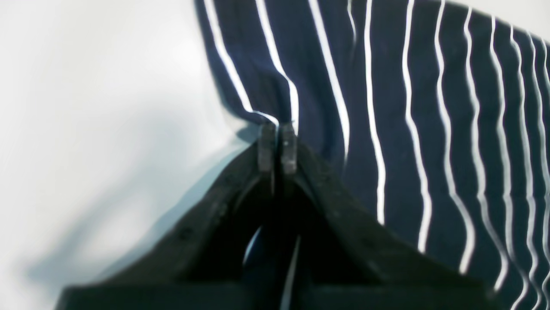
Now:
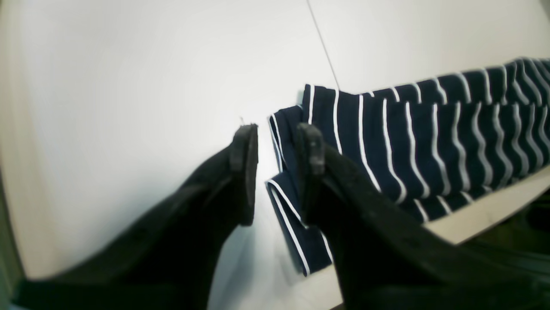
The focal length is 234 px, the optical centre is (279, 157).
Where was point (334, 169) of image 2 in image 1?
on the gripper
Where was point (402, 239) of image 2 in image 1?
on the gripper
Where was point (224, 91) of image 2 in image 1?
out of view
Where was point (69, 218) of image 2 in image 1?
out of view
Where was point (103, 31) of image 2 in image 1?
out of view
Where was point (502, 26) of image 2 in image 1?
out of view
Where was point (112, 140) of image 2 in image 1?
out of view
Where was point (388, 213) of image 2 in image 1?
on the gripper
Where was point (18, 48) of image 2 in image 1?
out of view
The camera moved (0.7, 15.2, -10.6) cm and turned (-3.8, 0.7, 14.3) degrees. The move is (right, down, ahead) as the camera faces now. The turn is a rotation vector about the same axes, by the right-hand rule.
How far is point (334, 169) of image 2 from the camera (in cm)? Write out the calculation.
Match in image 1: it moves with the camera, so can't triangulate
Estimated depth ~ 8.2 cm
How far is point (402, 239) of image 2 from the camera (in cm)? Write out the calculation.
Match in image 1: it moves with the camera, so can't triangulate
Estimated depth ~ 5.5 cm
